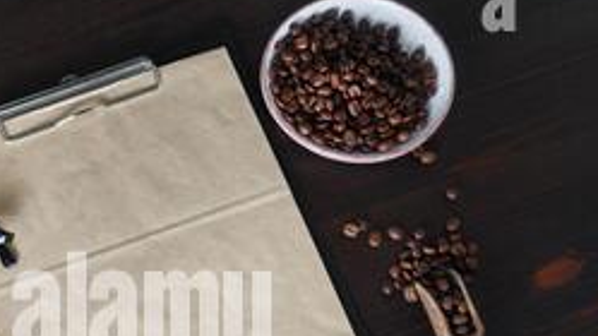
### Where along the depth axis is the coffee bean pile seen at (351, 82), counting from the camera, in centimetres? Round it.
82

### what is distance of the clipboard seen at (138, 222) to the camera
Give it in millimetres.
830

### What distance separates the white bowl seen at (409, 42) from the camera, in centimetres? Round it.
83

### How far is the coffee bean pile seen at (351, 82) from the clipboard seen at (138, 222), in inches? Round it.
7

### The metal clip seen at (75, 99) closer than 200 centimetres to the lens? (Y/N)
Y.

